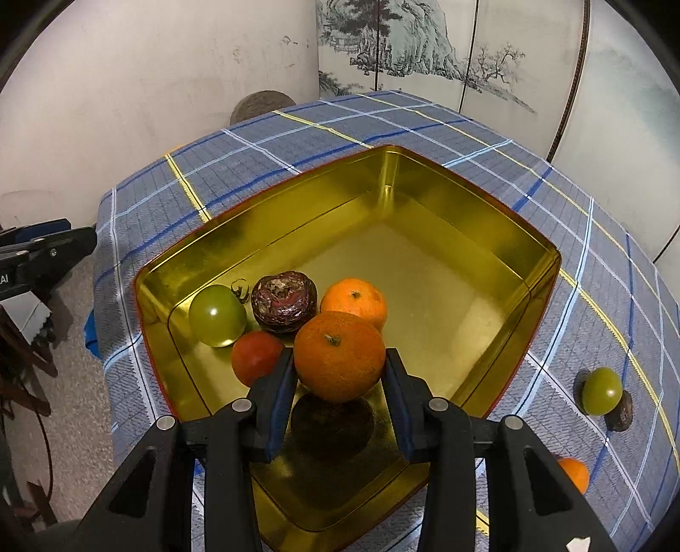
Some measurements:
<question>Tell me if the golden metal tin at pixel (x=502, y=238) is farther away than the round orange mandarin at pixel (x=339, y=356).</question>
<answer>Yes.</answer>
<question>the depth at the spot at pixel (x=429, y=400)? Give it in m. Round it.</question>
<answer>About 0.08 meters.</answer>
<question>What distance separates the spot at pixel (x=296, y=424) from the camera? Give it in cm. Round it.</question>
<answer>About 11 centimeters.</answer>
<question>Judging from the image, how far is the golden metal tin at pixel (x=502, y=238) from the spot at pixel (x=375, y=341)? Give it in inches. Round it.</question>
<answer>About 6 inches.</answer>
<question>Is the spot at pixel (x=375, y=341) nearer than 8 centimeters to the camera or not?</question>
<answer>No.</answer>
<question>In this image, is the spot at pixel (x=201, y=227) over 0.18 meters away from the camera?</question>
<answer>No.</answer>
